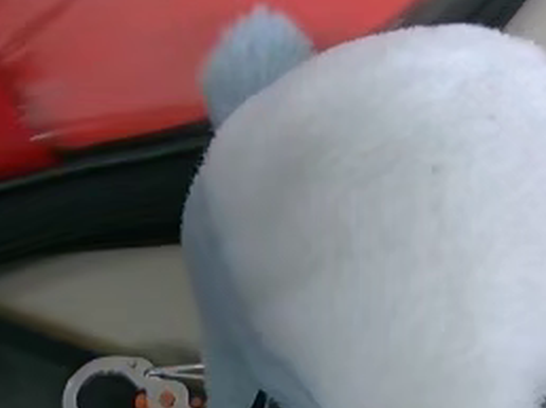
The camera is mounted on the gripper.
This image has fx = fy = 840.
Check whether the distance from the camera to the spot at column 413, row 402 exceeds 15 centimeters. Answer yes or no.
No
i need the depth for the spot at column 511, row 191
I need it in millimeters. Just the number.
71
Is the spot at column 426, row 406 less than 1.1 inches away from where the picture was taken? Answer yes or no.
No
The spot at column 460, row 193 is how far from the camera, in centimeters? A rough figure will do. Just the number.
7
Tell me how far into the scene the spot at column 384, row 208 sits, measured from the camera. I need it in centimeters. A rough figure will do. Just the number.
7
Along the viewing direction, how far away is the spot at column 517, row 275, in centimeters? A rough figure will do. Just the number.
7
